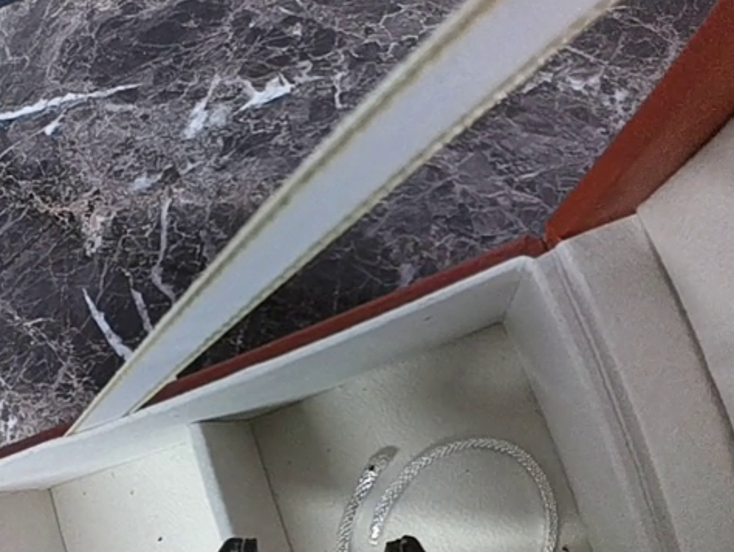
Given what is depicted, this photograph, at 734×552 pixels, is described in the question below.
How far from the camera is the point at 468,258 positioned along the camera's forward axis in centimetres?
15.5

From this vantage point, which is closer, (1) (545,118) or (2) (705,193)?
(2) (705,193)

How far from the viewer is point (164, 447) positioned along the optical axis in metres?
0.145

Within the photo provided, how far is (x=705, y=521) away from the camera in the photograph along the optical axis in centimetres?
7.3

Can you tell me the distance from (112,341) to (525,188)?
14.5 centimetres

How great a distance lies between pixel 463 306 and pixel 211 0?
17.8 cm

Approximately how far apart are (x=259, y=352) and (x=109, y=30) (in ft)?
0.649

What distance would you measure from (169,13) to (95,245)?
109 mm

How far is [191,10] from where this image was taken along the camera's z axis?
0.660 feet

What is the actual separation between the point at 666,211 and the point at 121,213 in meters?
0.172

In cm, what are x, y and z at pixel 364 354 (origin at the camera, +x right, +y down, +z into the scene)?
(0.0, 1.7, 11.4)

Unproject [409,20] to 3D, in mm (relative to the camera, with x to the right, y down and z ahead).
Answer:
(17, -93, 180)

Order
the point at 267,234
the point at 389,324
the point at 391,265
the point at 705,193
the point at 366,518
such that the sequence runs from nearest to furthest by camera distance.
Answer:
the point at 267,234, the point at 705,193, the point at 389,324, the point at 366,518, the point at 391,265

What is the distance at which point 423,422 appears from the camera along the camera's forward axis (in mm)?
139

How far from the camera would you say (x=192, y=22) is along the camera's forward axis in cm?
19.8

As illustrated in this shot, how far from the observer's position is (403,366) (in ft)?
0.472

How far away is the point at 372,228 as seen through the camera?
0.161 metres

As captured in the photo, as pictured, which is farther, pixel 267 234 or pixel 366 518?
pixel 366 518

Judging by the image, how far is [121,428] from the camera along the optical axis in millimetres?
97

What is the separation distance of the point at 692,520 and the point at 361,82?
0.523 ft

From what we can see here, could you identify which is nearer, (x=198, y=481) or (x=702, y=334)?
(x=702, y=334)

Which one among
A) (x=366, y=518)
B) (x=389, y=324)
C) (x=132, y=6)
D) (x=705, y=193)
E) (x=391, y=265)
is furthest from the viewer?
(x=132, y=6)

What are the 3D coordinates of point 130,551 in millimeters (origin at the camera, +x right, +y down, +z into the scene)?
(-74, 88, 142)
